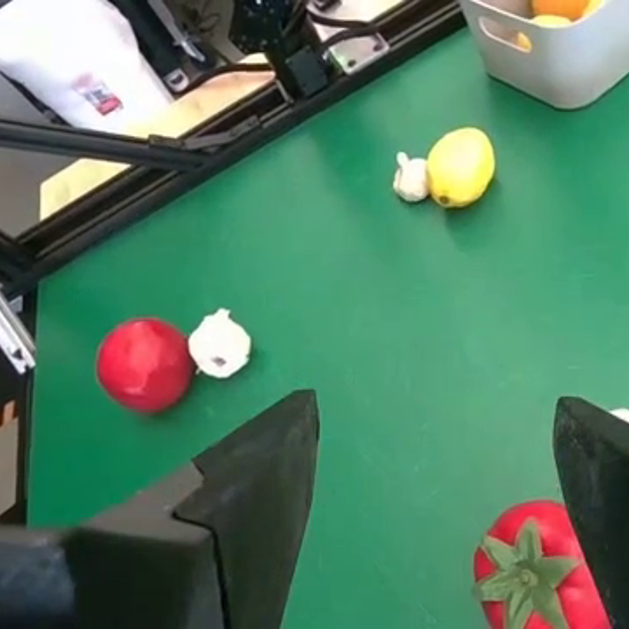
The garlic bulb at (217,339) lies, in relation to the lemon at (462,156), on the left side of it in the image.
the on-screen vertical direction for getting the garlic bulb to the lemon is up
